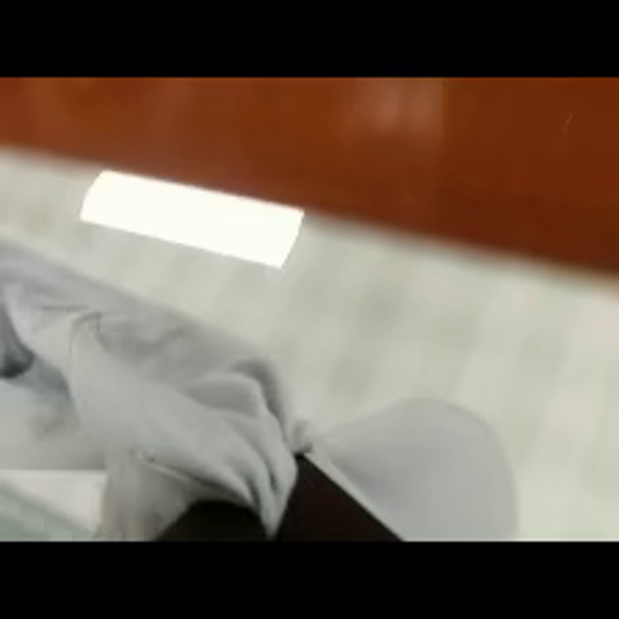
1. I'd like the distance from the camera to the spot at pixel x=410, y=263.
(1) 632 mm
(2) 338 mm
(1)
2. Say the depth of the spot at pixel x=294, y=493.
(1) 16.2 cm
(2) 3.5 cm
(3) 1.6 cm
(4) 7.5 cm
(1)
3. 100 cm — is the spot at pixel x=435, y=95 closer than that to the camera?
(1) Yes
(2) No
(1)
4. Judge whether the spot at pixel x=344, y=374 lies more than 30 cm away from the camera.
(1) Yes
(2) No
(1)
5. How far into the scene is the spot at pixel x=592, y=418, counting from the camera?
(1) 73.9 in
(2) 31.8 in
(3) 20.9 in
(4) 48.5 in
(3)
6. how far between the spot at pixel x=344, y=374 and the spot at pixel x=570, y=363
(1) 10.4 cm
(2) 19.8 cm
(2)
